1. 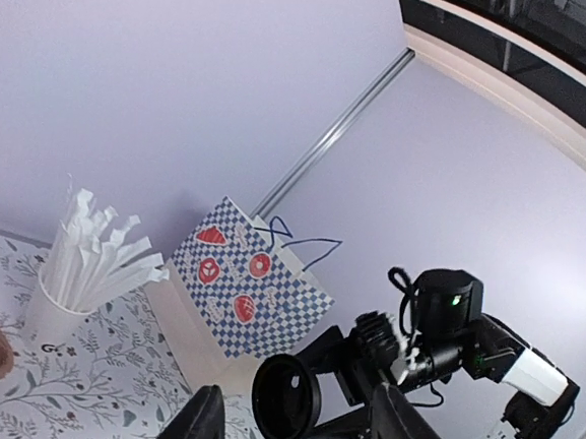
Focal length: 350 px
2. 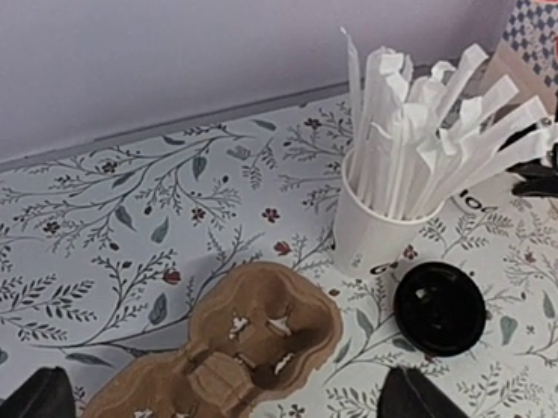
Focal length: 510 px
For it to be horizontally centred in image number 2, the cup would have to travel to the left.
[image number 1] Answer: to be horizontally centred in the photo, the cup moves right.
